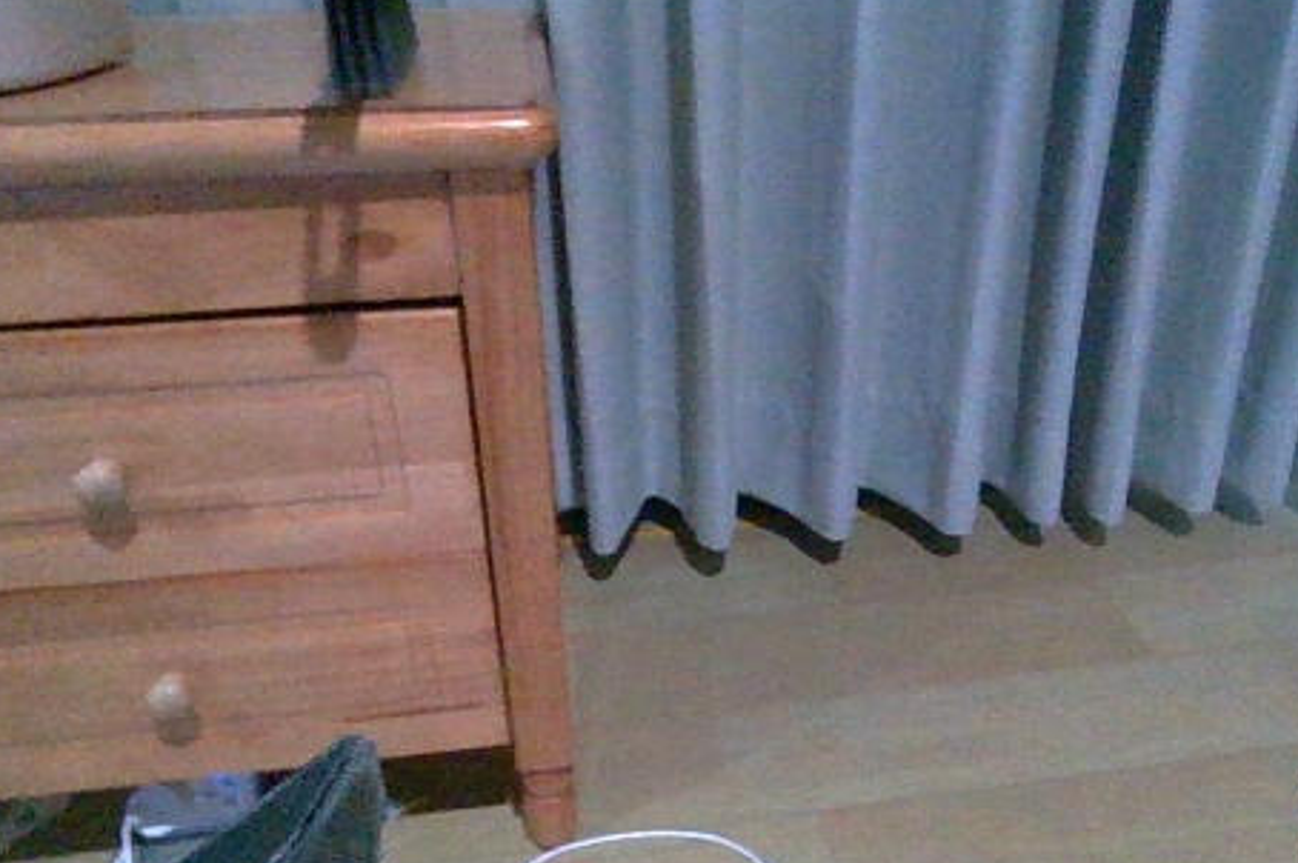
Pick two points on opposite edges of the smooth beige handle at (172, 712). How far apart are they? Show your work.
Actual size ≈ 3.9 cm
Edge pixels: (162, 679), (183, 744)
Size in pixels = sqrt((183 - 162)^2 + (744 - 679)^2) = 68 px
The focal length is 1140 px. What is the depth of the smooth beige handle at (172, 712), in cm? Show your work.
Depth = focal length * actual size / size in pixels = 1140 * 3.9 / 68 = 65.4 cm
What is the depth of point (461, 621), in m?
0.669
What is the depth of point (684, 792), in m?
0.909
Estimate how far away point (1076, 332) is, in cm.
101.7
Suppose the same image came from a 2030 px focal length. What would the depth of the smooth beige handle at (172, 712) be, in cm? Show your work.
Depth = focal length * actual size / size in pixels = 2030 * 3.9 / 68 = 116.4 cm
